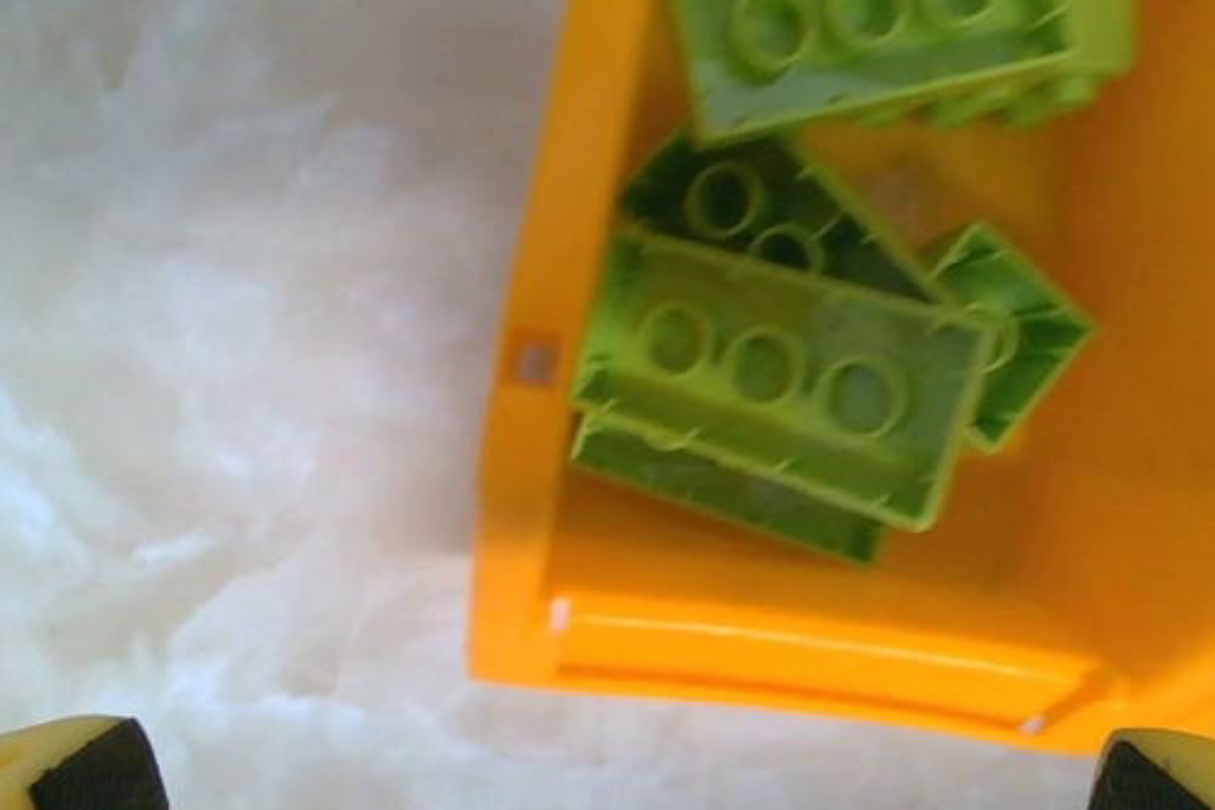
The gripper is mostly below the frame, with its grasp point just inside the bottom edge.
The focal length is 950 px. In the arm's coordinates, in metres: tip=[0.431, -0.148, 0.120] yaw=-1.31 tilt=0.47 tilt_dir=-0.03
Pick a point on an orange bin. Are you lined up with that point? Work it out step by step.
Orange bin: at (548, 466)
Going straight down, the gripper lands at: (566, 636)
Error right in the image ≈ -0.006 m
Error up in the image ≈ 0.029 m
Image right, in the arm's axes = (cos(yaw), sin(yaw)) = (cos(-1.31), sin(-1.31)) = (0.258, -0.966)
Image up, in the arm's axes = (-sin(yaw), cos(yaw)) = (0.966, 0.258)
Move = error right × image right + error up × image up = -0.006 × (0.258, -0.966) + 0.029 × (0.966, 0.258) = (0.026, 0.013) m
New position = tip + move = (0.431, -0.148) + (0.026, 0.013) = (0.457, -0.135) m
Length of the move = √(0.026² + 0.013²) = 0.029 m
Lined up (within 0.02 m)? 0.029 ≥ 0.02, so no
